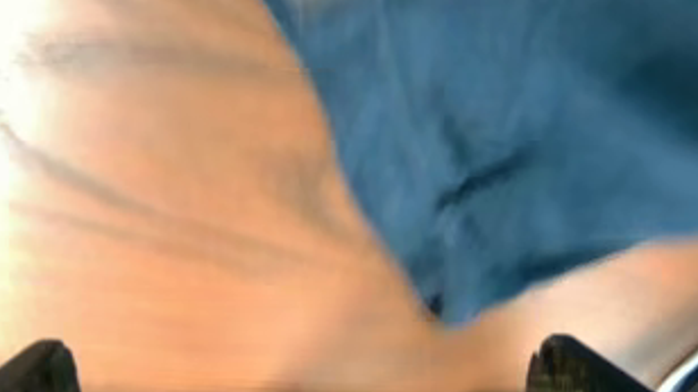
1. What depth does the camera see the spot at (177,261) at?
About 10.3 inches from the camera.
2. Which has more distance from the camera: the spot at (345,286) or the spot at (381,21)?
The spot at (345,286), it's more distant.
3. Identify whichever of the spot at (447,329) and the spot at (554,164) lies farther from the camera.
The spot at (447,329) lies farther out.
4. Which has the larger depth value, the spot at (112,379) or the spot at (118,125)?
The spot at (112,379) is the farther one.
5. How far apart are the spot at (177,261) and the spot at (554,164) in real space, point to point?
5.8 inches or so.
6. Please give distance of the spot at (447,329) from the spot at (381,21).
I get 8.9 inches.
